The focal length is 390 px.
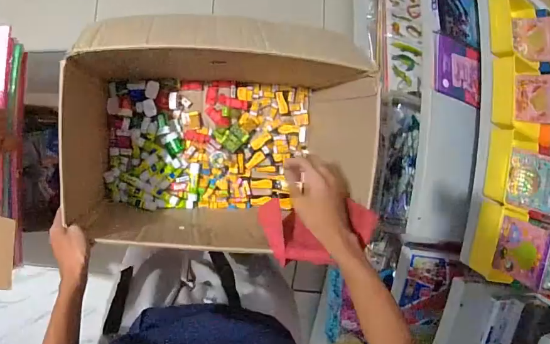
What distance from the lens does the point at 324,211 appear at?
535mm

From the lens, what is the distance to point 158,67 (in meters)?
0.666

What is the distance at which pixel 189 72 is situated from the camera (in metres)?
0.688

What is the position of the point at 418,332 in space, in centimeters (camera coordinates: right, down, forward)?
(46.1, 43.9, 104.9)

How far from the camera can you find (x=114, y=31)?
0.522 meters

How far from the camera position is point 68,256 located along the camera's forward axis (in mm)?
470

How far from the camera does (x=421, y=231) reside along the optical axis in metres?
1.034

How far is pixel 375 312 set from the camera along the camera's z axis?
46.3 cm

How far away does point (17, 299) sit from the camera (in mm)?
1147

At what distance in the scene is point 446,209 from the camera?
1020mm
